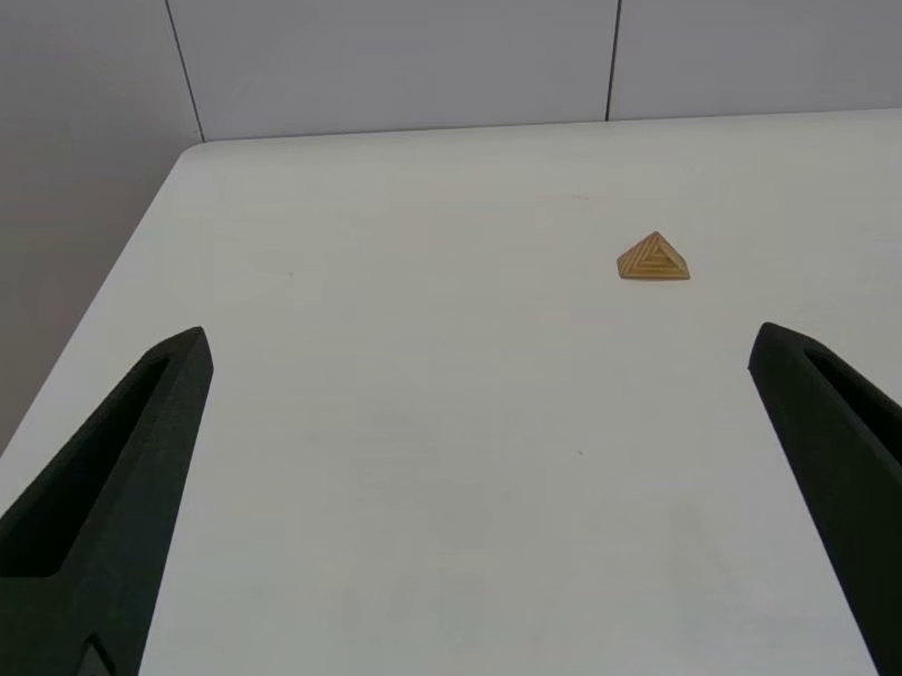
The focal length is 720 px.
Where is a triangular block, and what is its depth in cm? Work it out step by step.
Pixel: (648, 261)
Opposite edges: (621, 256), (680, 256)
Span in the image = 680 − 621 = 59 px
Real span ≈ 4.0 cm
Distance = focal length × real span ÷ span in the image = 720 × 4.0 ÷ 59 = 48.8 cm
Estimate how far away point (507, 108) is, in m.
0.692
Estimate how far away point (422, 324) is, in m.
0.470
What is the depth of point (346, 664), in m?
0.300
